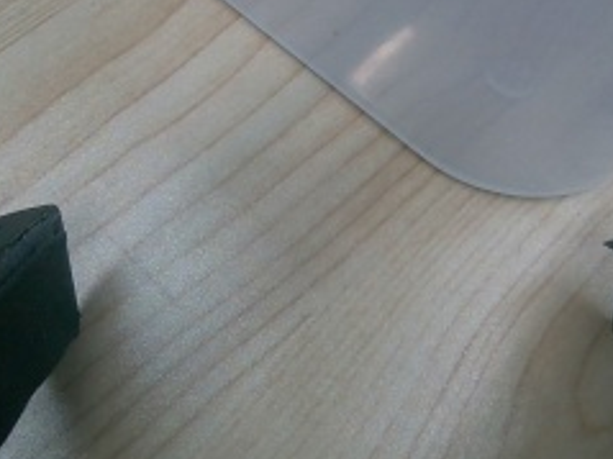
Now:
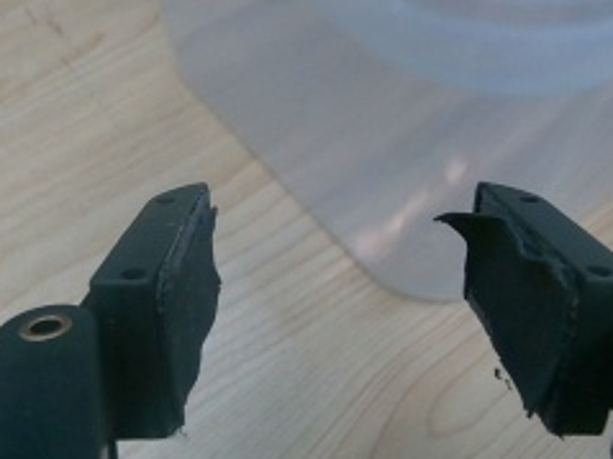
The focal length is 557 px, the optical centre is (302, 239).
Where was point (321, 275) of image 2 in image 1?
[349, 174]
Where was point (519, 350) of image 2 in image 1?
on the gripper
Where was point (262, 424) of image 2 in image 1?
[293, 454]
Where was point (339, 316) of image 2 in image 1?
[392, 242]
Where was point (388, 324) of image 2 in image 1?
[476, 245]
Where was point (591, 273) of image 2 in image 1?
on the gripper
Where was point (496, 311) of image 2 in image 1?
on the gripper
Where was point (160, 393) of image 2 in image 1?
on the gripper
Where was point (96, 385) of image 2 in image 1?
on the gripper
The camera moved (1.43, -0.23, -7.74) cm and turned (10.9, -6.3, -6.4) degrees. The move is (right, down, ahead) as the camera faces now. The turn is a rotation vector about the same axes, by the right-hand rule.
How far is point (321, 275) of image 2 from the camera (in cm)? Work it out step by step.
In image 1: (349, 174)
Lens distortion: small
Without the rotation = (349, 174) rotated by (-10.9, 6.3, 6.4) degrees = (412, 289)
Parallax in x = 412 − 321 = 91 px
Pixels from centre = 412 − 302 = 110 px
Depth = (focal length × move right − pixels from centre × move ahead) ÷ parallax = (557 × 1.43 − 110 × (-7.74)) ÷ 91 = (796.51 − (-851.4)) ÷ 91 = 1647.91 ÷ 91 = 18.1 cm
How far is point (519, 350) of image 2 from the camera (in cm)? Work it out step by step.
In image 1: it moves with the camera, so can't triangulate
Depth ≈ 9.3 cm
